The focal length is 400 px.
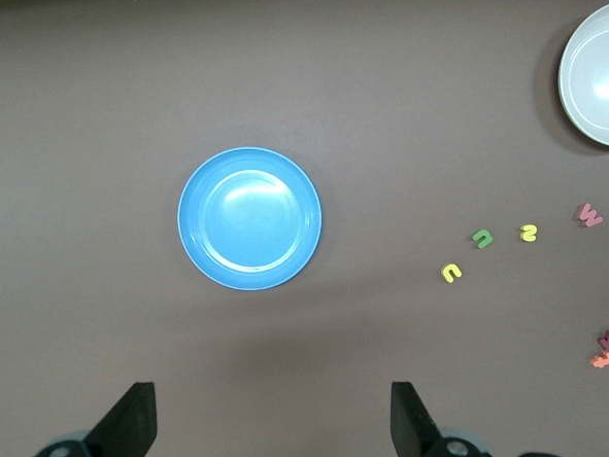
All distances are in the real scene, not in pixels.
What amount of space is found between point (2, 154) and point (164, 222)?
24.4cm

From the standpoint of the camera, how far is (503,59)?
572 mm

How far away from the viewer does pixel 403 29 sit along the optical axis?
0.56 m

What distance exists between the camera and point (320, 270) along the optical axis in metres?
0.58

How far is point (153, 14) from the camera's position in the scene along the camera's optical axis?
0.55 metres

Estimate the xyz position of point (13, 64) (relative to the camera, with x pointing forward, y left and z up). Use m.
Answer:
(0.549, 0.401, 0.227)

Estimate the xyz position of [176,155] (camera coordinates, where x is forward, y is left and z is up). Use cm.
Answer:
(56.3, 18.0, 10.2)

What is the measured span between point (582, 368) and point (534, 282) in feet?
0.51

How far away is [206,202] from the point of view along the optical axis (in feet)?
1.83

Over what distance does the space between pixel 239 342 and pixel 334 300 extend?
0.15 m

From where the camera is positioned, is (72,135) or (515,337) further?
(515,337)

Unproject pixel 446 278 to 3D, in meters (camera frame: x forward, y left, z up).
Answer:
(0.584, -0.208, -0.074)

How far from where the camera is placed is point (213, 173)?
0.55 meters

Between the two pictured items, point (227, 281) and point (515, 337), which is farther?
point (515, 337)

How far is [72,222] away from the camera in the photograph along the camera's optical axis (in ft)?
1.84

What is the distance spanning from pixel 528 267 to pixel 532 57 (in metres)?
0.30

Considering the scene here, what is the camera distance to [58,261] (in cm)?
56.4

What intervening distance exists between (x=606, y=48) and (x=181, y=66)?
23.40 inches

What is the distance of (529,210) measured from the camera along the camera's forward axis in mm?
586

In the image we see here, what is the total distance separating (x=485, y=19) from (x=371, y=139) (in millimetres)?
232
